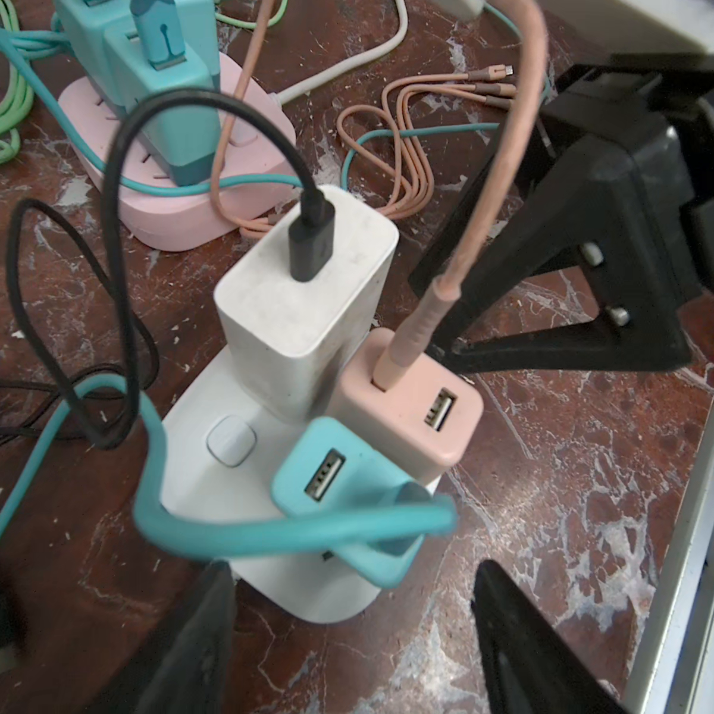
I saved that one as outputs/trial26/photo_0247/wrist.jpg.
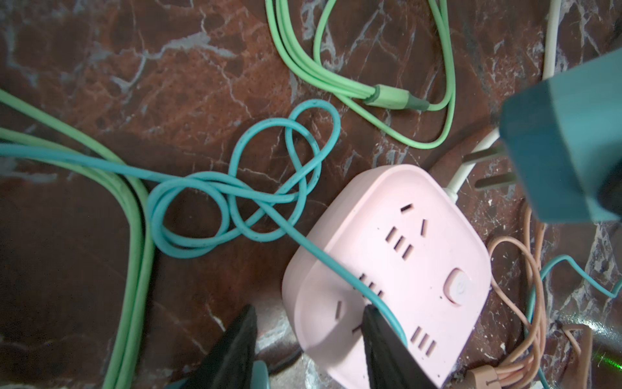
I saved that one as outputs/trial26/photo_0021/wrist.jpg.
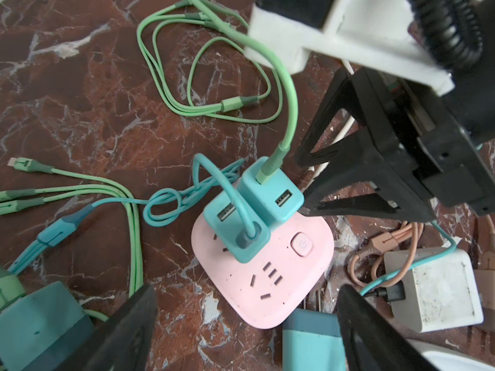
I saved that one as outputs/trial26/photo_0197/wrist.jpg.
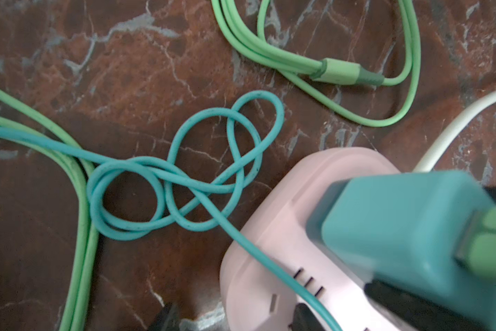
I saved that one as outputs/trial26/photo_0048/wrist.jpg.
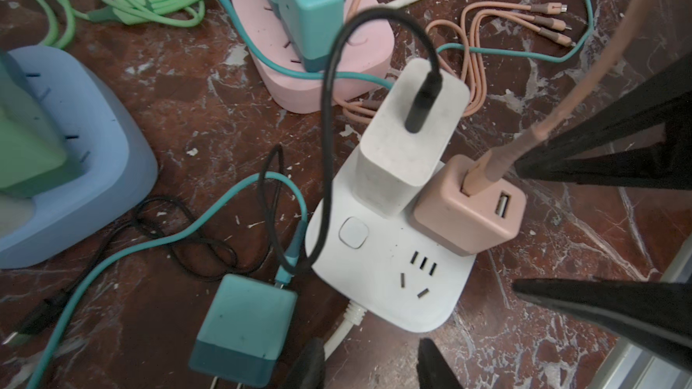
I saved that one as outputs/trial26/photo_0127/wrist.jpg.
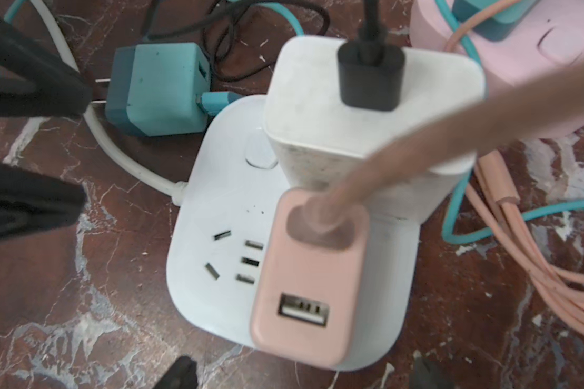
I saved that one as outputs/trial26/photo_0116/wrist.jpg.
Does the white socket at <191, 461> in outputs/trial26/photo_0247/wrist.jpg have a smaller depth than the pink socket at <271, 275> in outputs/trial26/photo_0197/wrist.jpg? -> Yes.
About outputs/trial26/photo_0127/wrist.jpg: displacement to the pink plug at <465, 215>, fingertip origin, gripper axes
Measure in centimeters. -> 4.3 to the right, then 3.2 up, then 4.0 forward
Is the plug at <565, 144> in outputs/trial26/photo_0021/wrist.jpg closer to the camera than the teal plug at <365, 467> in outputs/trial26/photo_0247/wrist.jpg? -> Yes.
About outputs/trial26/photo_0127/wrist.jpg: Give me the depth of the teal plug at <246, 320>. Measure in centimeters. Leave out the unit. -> 13.7
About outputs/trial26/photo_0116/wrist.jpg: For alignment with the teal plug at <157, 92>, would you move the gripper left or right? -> left
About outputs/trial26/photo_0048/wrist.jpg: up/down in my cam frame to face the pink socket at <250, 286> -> up
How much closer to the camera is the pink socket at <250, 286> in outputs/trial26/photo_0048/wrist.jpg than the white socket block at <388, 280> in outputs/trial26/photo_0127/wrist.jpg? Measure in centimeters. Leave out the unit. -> 5.7
